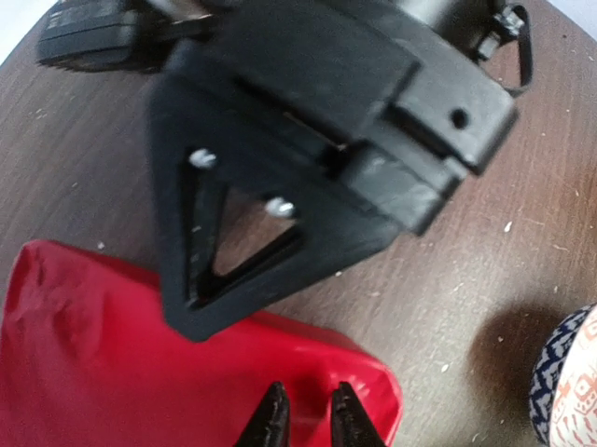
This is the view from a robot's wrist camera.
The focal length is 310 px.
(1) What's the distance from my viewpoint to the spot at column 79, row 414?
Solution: 0.092 m.
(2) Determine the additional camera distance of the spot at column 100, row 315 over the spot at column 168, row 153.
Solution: 0.033 m.
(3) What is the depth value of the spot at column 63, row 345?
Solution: 0.097 m.
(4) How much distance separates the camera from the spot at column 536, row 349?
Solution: 0.171 m.
